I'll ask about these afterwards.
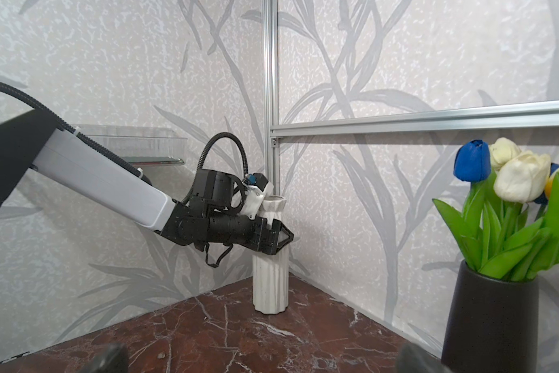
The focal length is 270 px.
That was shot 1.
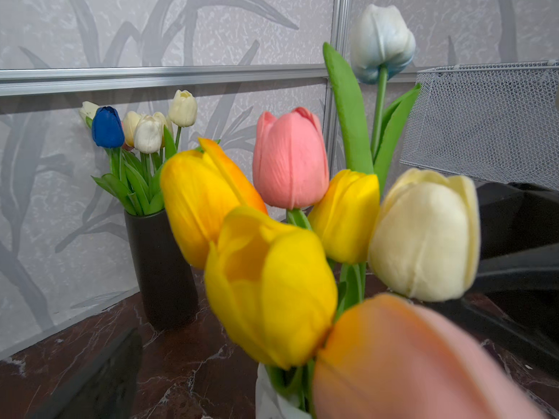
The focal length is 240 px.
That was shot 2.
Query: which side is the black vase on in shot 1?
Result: right
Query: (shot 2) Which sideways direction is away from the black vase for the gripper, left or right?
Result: right
